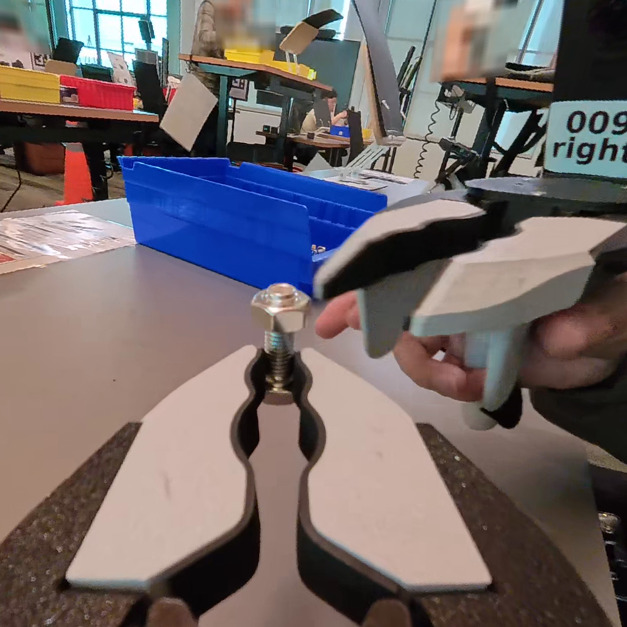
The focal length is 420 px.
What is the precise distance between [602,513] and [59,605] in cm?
37.7

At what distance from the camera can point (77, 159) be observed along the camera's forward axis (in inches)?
130.56

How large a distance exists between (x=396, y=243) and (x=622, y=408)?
167 mm

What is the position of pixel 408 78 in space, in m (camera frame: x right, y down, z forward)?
(0.529, -1.305, 2.759)

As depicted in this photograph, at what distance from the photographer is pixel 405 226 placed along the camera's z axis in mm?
159

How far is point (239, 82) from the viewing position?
4.301m

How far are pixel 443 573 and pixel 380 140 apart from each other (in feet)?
4.369

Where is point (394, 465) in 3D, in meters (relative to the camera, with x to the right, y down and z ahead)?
(0.016, 0.031, 0.081)

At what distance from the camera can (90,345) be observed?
32.6 cm

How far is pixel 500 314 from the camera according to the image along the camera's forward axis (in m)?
0.119

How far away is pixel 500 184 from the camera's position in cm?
20.7

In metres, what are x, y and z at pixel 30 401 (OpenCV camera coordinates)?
(-0.183, 0.057, 0.251)

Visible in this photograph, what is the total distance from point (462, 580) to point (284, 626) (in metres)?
0.134

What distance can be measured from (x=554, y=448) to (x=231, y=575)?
0.316 meters

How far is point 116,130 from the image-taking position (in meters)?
2.127

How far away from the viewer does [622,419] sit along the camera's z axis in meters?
0.227

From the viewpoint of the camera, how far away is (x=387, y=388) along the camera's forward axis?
1.130 ft
